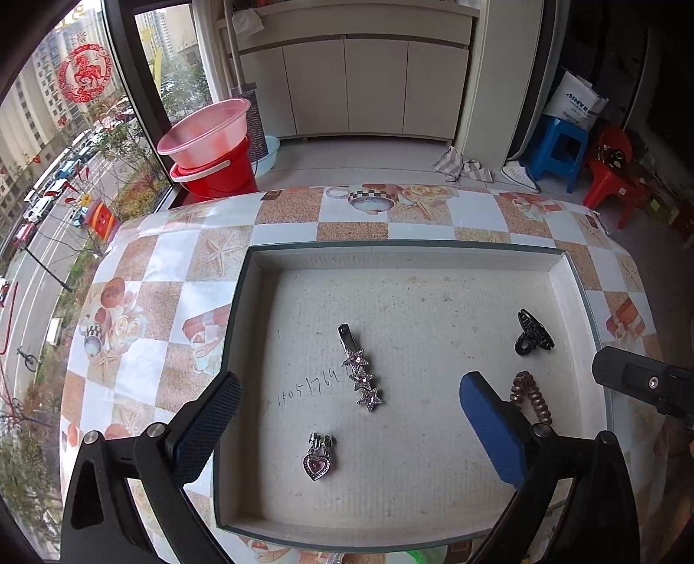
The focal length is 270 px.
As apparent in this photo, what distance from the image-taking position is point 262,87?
0.983 metres

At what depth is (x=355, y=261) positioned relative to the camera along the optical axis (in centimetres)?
21.6

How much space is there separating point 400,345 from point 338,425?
0.072 metres

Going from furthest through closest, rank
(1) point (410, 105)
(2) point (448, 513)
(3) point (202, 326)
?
(1) point (410, 105), (3) point (202, 326), (2) point (448, 513)

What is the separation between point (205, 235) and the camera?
250 mm

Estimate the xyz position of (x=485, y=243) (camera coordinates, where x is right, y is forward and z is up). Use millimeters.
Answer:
(111, 198, 44)

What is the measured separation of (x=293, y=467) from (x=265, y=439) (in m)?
0.027

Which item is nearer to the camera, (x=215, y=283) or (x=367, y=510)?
(x=367, y=510)

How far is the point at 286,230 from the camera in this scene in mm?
245

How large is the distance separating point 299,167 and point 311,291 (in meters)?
1.228

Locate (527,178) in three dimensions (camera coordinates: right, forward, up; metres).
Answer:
(0.933, 1.084, 0.620)

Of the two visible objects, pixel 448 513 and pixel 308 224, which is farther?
pixel 308 224

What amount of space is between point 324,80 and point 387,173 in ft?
1.898

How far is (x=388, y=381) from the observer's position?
17.8 cm

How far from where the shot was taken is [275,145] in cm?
117.5

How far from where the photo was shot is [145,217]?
0.288m

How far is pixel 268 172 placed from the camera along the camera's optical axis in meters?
1.224
